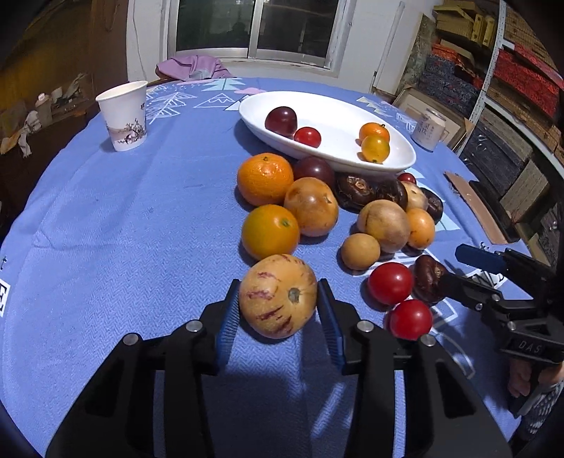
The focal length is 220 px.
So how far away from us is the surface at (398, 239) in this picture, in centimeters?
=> Looks like 14.5 cm.
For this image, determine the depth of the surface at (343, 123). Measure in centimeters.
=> It's about 33.5 cm away.
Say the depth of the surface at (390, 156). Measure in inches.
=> Looks like 10.9 in.
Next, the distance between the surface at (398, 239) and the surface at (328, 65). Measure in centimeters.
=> Roughly 159.8 cm in a straight line.
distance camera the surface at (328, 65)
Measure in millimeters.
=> About 1173 mm from the camera.
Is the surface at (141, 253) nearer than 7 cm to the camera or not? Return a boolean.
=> False
